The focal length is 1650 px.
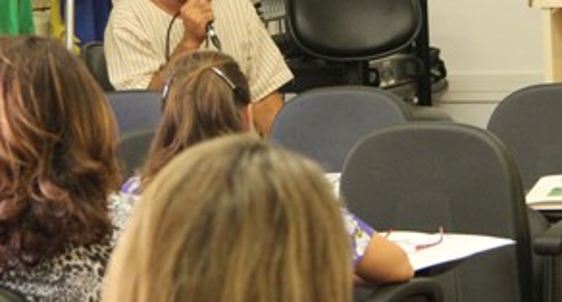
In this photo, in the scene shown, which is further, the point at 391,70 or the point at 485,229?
the point at 391,70

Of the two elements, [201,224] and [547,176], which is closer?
[201,224]

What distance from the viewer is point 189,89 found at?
3.31m

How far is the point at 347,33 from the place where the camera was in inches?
298

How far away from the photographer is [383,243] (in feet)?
11.4

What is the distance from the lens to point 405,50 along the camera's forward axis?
877cm

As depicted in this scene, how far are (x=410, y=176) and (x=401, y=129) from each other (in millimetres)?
116

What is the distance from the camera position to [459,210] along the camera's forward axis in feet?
13.3

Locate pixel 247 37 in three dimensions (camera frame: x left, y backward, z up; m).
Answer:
(0.12, -5.82, 0.40)

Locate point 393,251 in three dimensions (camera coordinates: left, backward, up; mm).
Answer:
(-236, -3489, -210)

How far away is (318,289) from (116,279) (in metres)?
0.19

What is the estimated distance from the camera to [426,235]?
12.8 feet

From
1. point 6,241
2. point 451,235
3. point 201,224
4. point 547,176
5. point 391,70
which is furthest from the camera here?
point 391,70

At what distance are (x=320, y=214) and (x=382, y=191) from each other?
2.59m

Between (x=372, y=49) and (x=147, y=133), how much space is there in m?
3.25

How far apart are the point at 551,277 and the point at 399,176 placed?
474mm

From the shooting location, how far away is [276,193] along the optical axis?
1505 millimetres

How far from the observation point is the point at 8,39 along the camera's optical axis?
9.56ft

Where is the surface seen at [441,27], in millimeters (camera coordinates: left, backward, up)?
(-945, -9753, 726)

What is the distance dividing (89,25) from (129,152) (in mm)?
3254

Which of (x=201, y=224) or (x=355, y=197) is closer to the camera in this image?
(x=201, y=224)

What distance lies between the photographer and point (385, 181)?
13.4 ft

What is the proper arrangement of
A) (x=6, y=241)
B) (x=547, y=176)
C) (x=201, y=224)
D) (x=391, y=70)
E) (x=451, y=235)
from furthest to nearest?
(x=391, y=70), (x=547, y=176), (x=451, y=235), (x=6, y=241), (x=201, y=224)
